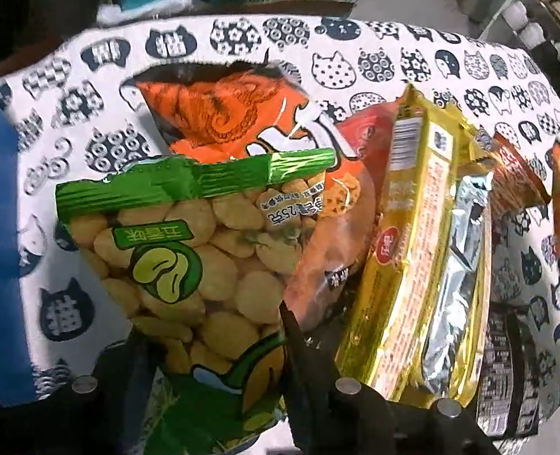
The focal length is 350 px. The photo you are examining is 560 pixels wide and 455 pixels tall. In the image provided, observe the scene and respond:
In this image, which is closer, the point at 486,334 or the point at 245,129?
the point at 245,129

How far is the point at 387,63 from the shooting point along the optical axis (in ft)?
0.983

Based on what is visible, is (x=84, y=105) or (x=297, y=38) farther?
(x=297, y=38)

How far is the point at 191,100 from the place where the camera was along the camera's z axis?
0.155 metres

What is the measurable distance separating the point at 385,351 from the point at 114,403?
13.7 cm

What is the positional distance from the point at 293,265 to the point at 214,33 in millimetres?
232

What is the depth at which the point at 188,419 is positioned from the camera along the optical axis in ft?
0.313

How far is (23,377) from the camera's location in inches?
5.34

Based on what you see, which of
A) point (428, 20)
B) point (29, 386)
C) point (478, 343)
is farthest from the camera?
point (428, 20)

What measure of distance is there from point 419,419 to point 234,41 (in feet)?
0.897

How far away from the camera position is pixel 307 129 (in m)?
0.171

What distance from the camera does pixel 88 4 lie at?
11.08 inches

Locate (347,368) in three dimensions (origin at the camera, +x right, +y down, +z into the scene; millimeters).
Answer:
(38, 74, 174)

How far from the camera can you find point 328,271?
0.170 metres

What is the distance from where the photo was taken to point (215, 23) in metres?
0.247

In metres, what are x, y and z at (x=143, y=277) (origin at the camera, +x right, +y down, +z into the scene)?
(-0.032, 0.012, 0.078)

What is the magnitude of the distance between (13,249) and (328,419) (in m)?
0.194

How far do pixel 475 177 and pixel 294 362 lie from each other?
0.178 metres

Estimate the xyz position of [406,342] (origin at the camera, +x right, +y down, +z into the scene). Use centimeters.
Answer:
(6.9, 5.9, 16.9)

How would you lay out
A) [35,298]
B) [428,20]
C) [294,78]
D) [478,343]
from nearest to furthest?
[35,298] < [478,343] < [294,78] < [428,20]

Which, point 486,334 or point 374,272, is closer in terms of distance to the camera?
point 374,272

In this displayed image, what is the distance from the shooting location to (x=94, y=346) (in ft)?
0.524

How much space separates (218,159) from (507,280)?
0.894ft
